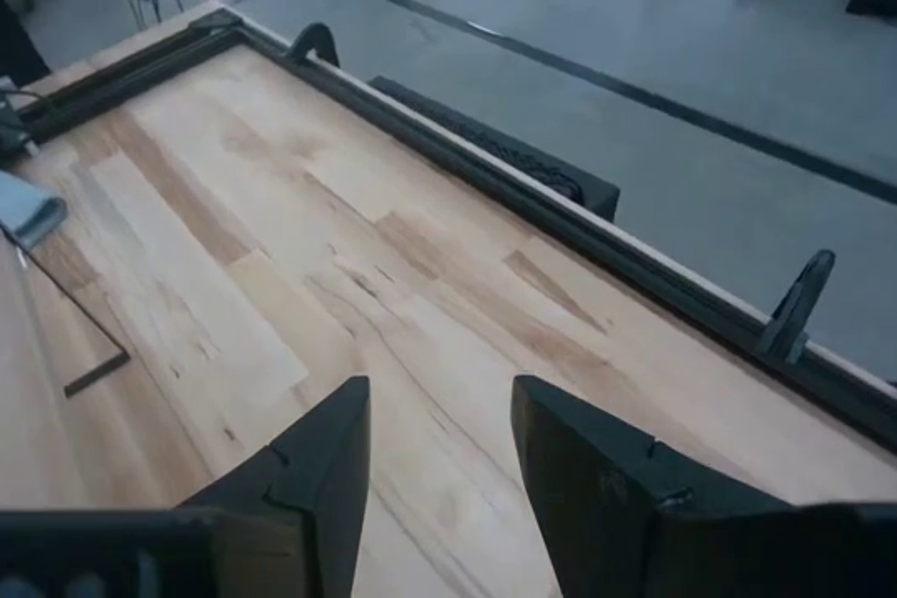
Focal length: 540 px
Input: How far forward must the end effector still travel before its fingertips come level with the black frame rail at (833, 389), in cm? Roughly is fine.
Output: 20
